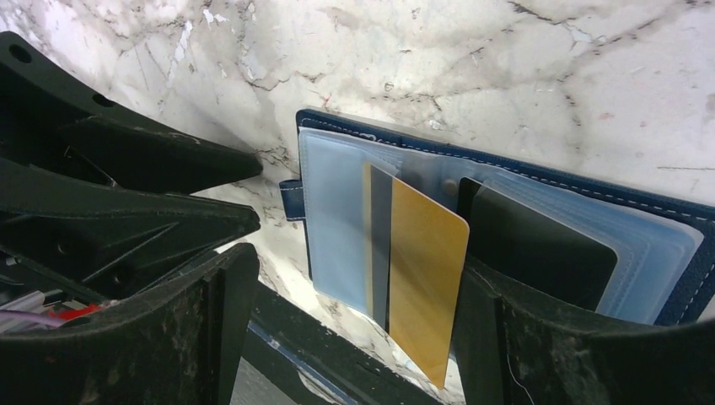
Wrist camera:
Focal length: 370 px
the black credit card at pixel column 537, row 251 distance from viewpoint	12.0 centimetres.
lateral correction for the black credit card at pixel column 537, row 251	Right.
